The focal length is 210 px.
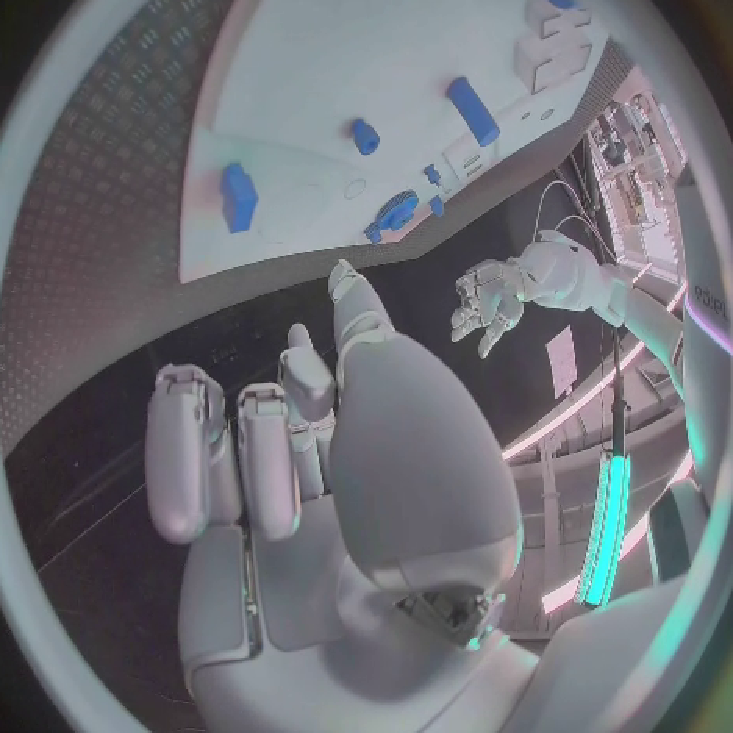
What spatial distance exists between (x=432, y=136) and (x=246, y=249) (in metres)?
0.187

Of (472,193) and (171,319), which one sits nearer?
(171,319)

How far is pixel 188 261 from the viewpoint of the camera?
0.378ft

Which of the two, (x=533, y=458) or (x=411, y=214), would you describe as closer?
(x=411, y=214)

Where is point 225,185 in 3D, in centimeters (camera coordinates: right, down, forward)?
(-7.4, -7.7, 8.0)

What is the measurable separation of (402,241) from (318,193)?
34.8 cm

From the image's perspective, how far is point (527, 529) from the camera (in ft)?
6.923

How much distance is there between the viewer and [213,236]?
115 mm

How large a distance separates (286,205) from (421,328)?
0.993 meters

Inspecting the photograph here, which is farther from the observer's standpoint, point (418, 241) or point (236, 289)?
point (418, 241)

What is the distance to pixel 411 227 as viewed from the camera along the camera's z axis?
389 mm

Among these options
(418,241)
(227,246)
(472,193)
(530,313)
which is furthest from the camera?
(530,313)

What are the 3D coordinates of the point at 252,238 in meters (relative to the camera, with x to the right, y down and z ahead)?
(-0.096, -0.087, 0.150)

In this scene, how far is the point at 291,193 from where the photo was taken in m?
0.132

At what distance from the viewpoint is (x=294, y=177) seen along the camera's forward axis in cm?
11.9

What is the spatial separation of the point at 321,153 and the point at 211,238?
0.089m

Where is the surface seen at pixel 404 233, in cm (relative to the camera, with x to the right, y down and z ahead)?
(7.8, -21.9, 39.9)

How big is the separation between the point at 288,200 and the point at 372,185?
3.56 inches

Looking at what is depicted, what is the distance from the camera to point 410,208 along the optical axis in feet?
0.812

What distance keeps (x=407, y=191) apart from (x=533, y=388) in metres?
1.234

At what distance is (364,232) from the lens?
274 mm

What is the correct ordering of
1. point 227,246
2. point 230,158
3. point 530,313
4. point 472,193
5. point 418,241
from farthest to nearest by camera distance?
1. point 530,313
2. point 418,241
3. point 472,193
4. point 227,246
5. point 230,158

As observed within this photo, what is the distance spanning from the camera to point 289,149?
0.095 metres
